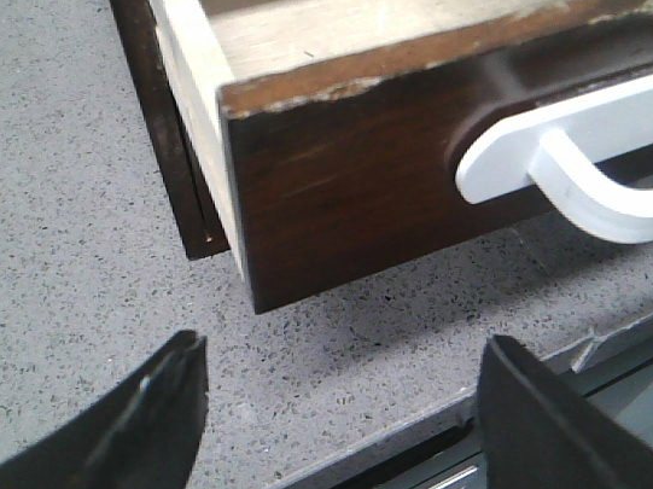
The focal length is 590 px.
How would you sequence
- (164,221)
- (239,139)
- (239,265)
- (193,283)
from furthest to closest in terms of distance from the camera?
(164,221)
(193,283)
(239,265)
(239,139)

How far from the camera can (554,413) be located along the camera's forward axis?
0.086 metres

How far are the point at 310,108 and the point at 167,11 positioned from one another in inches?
2.50

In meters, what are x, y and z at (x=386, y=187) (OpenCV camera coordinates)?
(0.015, -0.014, 0.144)

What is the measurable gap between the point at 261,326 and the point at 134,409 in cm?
21.4

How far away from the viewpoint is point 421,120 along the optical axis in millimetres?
129

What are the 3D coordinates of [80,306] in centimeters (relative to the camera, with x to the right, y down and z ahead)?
(-12.1, 3.0, 30.3)

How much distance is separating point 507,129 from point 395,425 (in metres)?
0.169

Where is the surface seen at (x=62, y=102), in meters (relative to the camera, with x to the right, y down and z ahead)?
(-0.172, -0.093, 0.391)

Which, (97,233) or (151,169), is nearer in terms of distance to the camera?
(97,233)

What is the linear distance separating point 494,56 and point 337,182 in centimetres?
4.3

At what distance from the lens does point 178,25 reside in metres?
0.148

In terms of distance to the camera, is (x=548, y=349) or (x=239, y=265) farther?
(x=548, y=349)

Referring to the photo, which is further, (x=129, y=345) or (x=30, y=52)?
(x=30, y=52)

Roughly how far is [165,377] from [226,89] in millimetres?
52

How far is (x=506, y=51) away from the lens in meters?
0.122

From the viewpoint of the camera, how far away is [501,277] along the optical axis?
0.313m

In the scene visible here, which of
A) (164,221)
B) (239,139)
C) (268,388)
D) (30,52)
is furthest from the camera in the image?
(30,52)

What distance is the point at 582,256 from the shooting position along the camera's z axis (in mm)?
321

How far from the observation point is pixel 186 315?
0.987 feet

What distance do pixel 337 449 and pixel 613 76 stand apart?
189 mm

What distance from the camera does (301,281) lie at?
162mm

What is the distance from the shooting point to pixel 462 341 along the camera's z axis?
293mm
